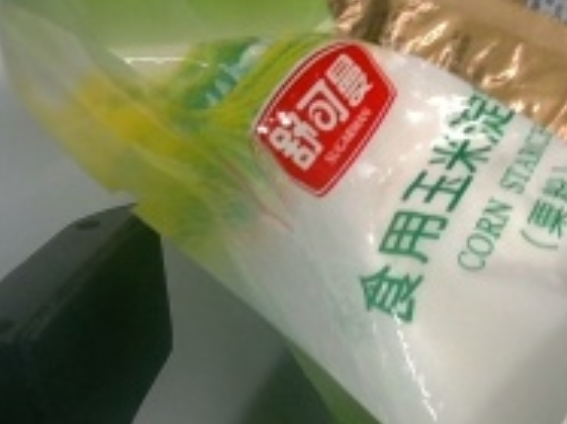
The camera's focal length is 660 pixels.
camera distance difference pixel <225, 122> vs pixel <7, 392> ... 4.6 centimetres
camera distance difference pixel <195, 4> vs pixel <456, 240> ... 3.6 centimetres
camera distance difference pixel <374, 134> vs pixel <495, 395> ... 3.0 centimetres
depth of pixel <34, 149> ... 16.7 centimetres
